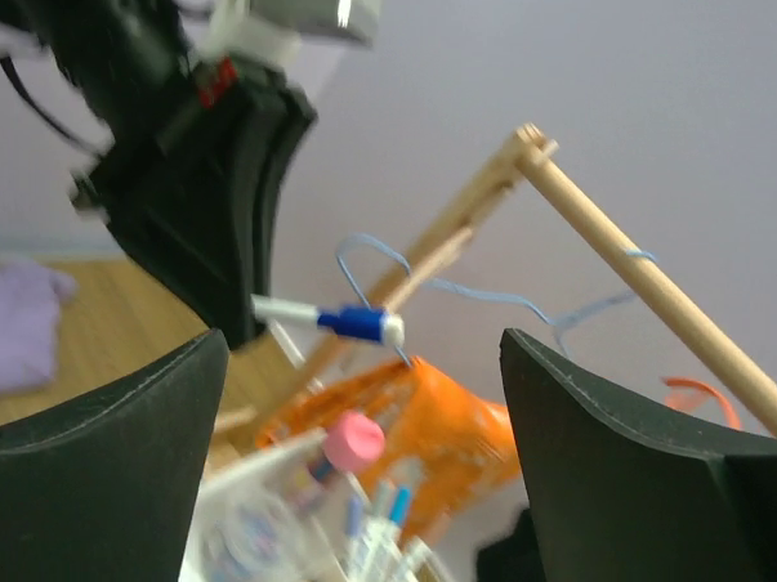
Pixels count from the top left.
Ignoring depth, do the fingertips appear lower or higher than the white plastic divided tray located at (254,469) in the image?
The fingertips are higher in the image.
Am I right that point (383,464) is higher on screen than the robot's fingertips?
No.
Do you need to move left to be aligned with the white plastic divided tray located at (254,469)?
yes
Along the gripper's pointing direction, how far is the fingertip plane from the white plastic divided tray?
About 7 centimetres, forward only.
